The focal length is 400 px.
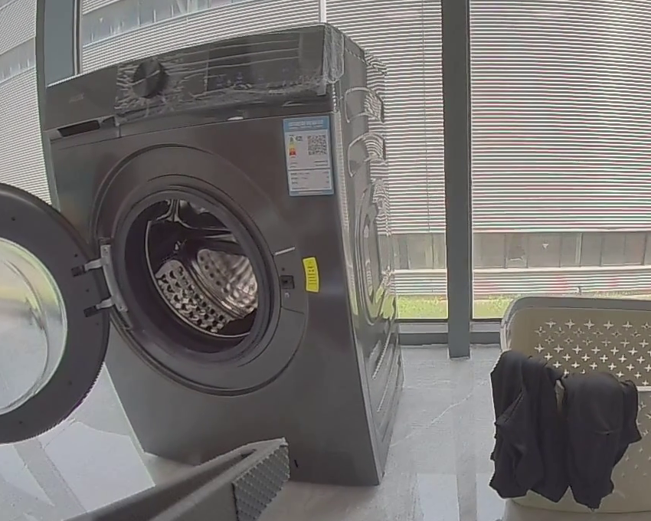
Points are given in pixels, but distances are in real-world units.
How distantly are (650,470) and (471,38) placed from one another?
3.708 feet

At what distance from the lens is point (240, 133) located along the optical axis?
585 millimetres

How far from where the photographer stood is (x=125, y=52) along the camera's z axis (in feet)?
4.50

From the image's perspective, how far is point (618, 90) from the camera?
0.87 metres

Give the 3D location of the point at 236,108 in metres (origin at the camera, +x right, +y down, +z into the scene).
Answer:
(-0.136, -0.214, 0.571)

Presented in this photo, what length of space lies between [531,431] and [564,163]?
0.85 meters

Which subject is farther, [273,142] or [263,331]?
[263,331]

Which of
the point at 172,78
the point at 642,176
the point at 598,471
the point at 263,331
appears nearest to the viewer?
the point at 598,471

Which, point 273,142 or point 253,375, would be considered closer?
point 273,142

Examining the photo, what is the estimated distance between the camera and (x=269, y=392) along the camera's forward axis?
0.73 m

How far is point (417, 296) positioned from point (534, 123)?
66.2 cm

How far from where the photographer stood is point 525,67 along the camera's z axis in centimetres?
94.6

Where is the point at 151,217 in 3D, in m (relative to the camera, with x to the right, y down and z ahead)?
(-0.337, -0.077, 0.777)

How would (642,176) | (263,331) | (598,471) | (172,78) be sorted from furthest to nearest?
1. (642,176)
2. (263,331)
3. (172,78)
4. (598,471)

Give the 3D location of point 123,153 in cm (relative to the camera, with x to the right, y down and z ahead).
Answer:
(-34.9, -17.2, 66.8)

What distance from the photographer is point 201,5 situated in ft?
4.00

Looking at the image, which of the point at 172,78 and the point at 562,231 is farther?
the point at 562,231

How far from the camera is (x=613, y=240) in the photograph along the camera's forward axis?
1018 millimetres

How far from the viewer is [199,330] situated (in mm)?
838

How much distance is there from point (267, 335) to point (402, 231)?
66.2 cm

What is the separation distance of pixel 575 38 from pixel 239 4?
104.2cm

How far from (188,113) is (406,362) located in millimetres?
910

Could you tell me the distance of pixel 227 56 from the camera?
0.56m
